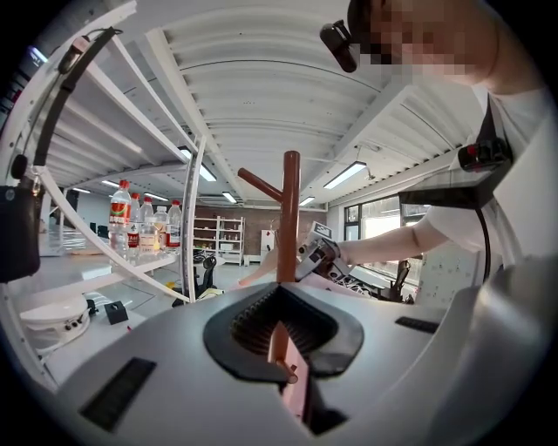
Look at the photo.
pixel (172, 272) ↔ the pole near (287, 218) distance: 15.5 ft.
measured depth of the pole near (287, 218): 0.7 ft.
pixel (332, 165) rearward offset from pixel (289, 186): 5.8 ft.
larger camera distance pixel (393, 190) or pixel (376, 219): Pixel (376, 219).
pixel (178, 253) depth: 1.5 ft.
